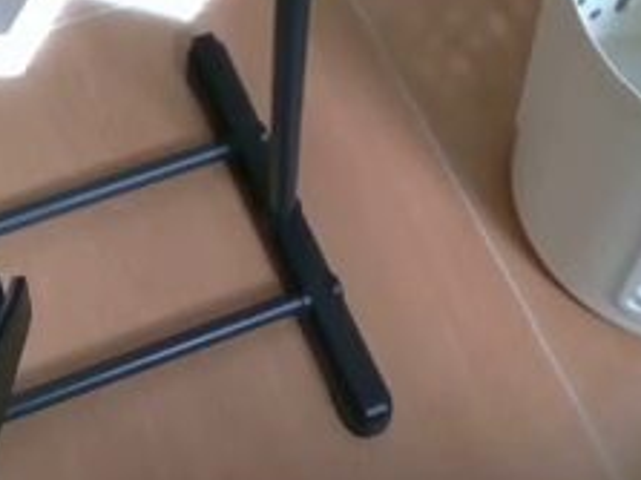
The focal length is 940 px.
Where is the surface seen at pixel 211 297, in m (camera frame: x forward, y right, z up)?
(0.819, -0.096, -0.050)

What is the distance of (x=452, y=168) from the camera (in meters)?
0.897

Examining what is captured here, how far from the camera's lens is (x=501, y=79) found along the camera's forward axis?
952 millimetres

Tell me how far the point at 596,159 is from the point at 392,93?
12.25 inches

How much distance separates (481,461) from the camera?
76.2 centimetres

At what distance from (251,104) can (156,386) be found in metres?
0.277

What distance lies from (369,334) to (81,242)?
0.881ft

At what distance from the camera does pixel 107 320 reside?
0.805m

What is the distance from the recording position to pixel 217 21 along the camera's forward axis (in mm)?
959

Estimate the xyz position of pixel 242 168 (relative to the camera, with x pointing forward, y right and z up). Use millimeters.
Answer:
(868, -72, 65)

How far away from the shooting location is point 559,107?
26.74 inches

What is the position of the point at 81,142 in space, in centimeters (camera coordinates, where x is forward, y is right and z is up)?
(88.8, -22.4, 9.1)

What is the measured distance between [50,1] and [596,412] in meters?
0.643

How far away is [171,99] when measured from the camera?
0.916m

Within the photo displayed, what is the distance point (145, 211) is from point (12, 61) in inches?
8.35

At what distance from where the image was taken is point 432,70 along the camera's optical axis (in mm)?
951

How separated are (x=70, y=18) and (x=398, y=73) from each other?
328mm

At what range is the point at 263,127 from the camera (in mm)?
867
